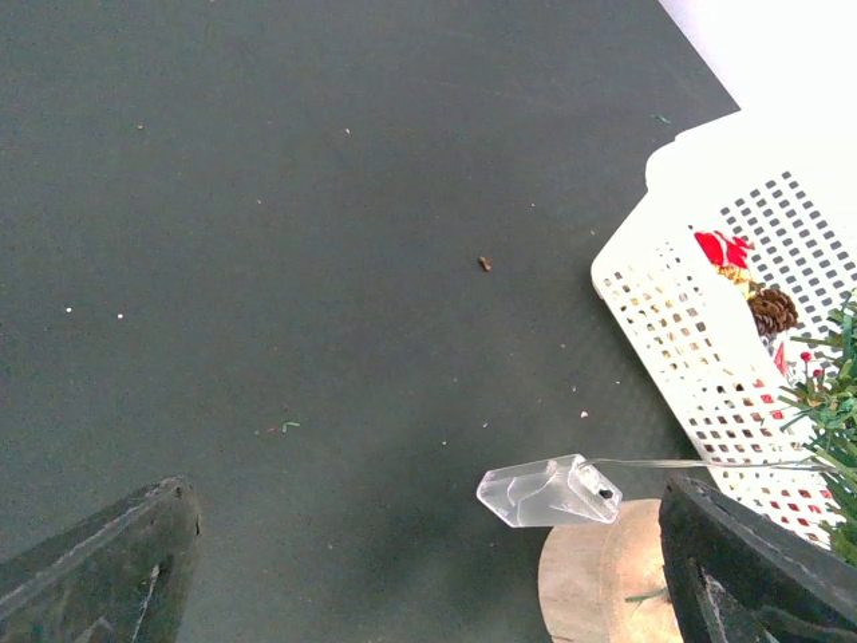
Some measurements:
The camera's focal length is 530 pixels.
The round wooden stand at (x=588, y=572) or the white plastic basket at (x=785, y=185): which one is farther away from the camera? the white plastic basket
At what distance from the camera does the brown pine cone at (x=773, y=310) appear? 0.438 metres
